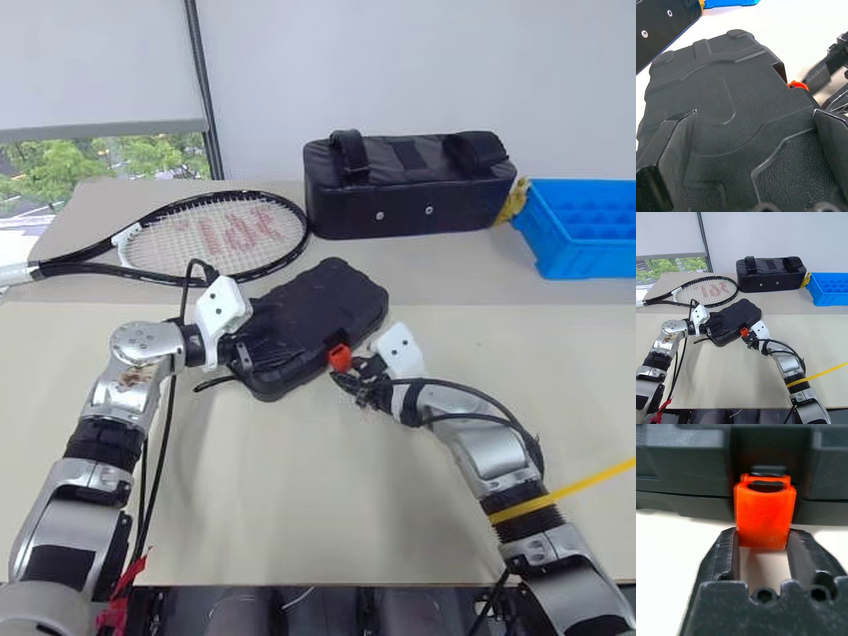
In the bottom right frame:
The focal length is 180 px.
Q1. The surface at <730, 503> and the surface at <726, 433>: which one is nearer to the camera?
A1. surface at <726, 433>

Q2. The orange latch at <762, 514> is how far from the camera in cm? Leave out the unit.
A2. 8.4

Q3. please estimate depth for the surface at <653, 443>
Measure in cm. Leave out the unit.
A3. 7.1

